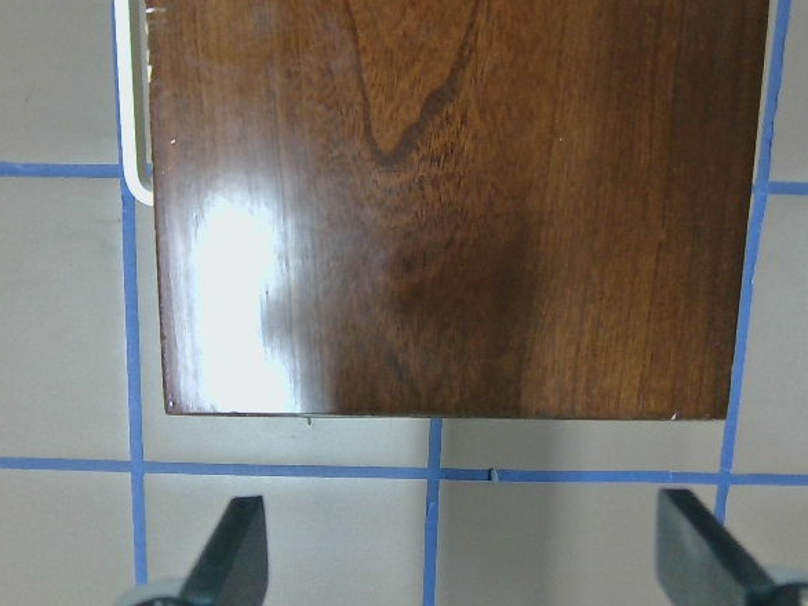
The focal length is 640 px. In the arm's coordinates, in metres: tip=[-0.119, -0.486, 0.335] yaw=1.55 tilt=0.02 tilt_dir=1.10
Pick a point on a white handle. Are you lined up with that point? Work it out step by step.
White handle: at (128, 57)
Going straight down, the gripper lands at: (430, 368)
Error right in the picture: about -0.145 m
Error up in the picture: about 0.150 m
Picture right, in the arm's axes = (cos(yaw), sin(yaw)) = (cos(1.55), sin(1.55)) = (0.021, 1.000)
Picture up, in the arm's axes = (-sin(yaw), cos(yaw)) = (-1.000, 0.021)
Move = error right * picture right + error up * picture up = -0.145 * (0.021, 1.000) + 0.150 * (-1.000, 0.021) = (-0.153, -0.142) m
New position = tip + move = (-0.119, -0.486) + (-0.153, -0.142) = (-0.272, -0.628) m
Distance to move = sqrt((-0.153)^2 + (-0.142)^2) = 0.209 m
Lined up (within 0.02 m)? 0.209 >= 0.02, so no
